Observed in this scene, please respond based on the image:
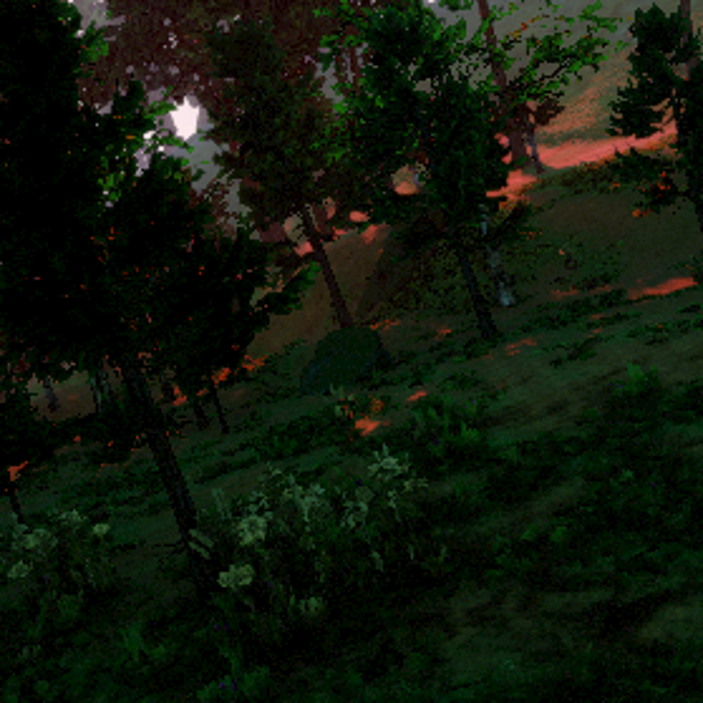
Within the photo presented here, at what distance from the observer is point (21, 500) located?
64.0 feet

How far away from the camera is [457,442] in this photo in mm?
10459

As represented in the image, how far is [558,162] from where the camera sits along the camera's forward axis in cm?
4562

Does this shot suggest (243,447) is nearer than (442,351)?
Yes

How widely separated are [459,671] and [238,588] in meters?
1.78

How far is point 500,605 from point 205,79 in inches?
2192

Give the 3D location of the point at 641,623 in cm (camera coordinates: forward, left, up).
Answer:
(490, -168, -160)

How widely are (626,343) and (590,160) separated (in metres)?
27.7

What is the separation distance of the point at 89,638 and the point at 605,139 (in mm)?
47618

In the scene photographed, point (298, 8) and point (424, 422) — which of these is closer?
point (424, 422)

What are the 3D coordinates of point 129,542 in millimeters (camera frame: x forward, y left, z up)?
(11119, 3139, -2689)

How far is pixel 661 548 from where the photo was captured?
19.0 ft

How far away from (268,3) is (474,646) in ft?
175

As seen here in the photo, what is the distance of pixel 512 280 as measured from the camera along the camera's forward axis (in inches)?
1166

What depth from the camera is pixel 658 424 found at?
8.81 meters

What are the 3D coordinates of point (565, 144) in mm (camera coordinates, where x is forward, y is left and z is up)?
(51905, -13285, 13008)

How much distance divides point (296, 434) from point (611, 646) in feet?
37.9

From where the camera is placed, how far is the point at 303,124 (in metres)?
34.1

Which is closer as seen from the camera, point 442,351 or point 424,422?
point 424,422

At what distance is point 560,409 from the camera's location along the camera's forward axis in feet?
36.6

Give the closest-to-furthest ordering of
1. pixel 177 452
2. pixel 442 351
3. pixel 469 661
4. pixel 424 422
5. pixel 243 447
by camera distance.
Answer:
pixel 469 661 → pixel 424 422 → pixel 243 447 → pixel 177 452 → pixel 442 351

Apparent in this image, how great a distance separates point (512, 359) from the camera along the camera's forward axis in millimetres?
16765

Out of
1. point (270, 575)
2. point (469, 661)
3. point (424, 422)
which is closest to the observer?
point (469, 661)
